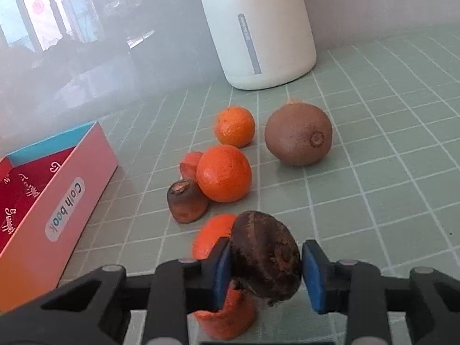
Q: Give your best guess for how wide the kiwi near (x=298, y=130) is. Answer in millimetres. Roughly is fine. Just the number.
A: 51
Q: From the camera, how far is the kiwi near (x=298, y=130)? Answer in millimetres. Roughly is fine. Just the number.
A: 245
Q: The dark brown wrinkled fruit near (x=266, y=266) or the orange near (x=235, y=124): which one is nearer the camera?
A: dark brown wrinkled fruit
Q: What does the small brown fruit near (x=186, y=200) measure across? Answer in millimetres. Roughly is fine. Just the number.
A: 28
